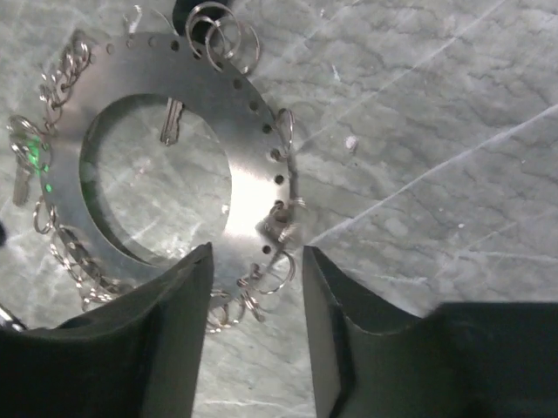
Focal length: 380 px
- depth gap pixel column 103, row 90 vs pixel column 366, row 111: 35 millimetres
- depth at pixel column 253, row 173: 176 millimetres
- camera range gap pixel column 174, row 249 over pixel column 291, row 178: 29 millimetres
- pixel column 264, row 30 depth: 160 millimetres
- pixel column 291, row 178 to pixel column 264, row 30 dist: 64 millimetres
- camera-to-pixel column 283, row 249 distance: 181 millimetres
